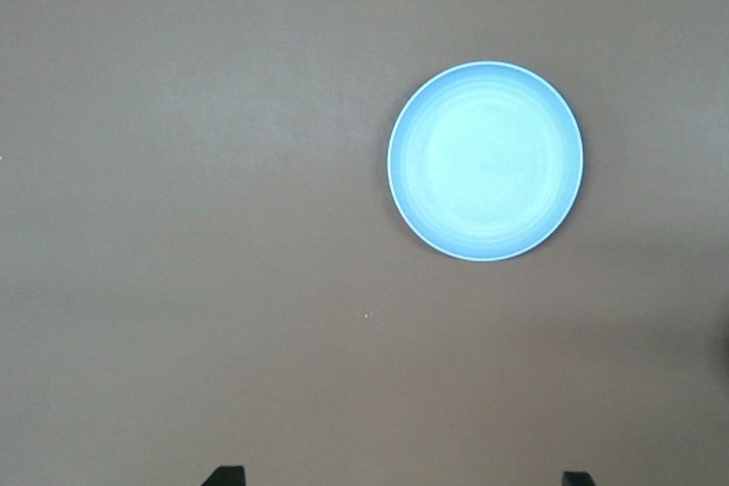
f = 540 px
Input: how far away is the blue plate at [486, 148] from the camera in this shot
Answer in meters. Round it.
Output: 0.56 meters
Input: Let's figure out how wide the blue plate at [486, 148] is. Answer in meters. Round it.
Output: 0.20 meters
